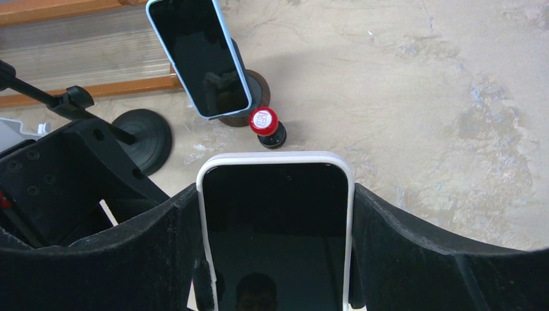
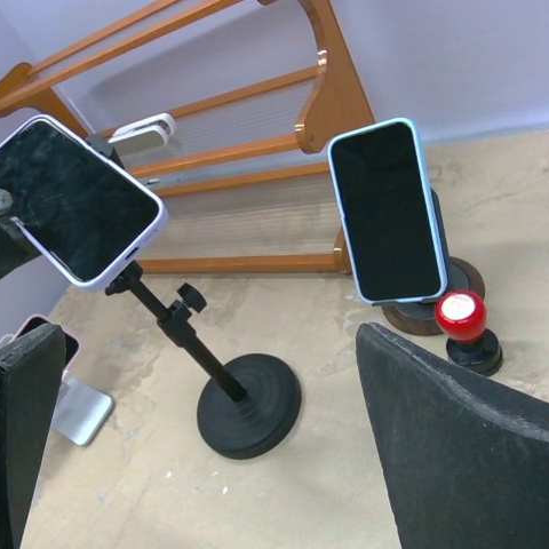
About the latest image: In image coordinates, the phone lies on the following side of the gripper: right.
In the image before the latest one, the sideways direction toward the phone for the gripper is left.
